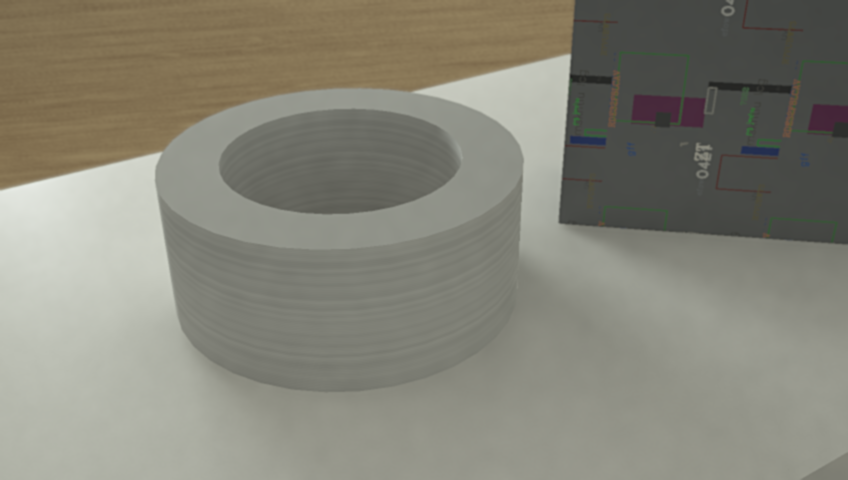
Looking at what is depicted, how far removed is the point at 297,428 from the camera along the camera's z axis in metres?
0.266

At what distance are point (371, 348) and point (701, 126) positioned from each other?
145mm

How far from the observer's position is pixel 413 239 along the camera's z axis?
25.9cm

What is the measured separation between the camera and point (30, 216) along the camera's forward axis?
37.1cm

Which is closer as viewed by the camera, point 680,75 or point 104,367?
point 104,367

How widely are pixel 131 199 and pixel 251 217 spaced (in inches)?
5.16

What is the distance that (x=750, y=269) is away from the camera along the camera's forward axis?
33.5 cm

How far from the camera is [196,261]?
27.5cm

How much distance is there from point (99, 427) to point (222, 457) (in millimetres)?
38

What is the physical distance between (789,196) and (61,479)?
0.831ft

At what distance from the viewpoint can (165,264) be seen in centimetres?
34.0

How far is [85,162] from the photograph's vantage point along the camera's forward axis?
282.5 cm

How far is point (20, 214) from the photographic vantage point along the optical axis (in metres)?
0.372

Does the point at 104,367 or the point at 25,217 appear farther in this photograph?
the point at 25,217

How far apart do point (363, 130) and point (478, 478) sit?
0.140 meters

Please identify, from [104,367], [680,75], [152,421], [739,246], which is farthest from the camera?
[739,246]

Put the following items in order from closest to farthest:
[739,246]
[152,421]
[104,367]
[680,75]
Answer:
[152,421], [104,367], [680,75], [739,246]

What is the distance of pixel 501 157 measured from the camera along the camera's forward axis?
303mm

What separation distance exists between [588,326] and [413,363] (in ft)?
0.202

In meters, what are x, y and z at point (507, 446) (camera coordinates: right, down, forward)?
(0.022, 0.055, 0.260)

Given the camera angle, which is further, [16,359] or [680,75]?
[680,75]

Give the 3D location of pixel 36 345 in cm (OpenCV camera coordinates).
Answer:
(-12.0, 3.3, 30.0)

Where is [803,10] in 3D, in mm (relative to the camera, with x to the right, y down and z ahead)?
(121, -73, 310)
